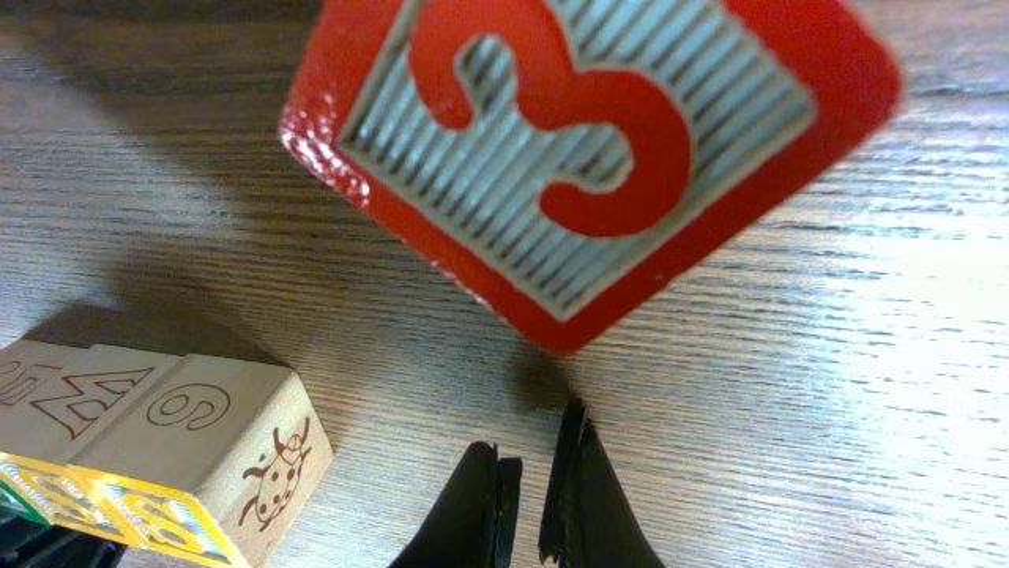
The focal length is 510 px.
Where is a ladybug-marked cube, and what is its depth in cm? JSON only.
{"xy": [208, 463], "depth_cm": 9.1}
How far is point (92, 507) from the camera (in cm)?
10.5
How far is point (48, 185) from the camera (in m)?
0.097
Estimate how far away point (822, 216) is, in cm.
6.1
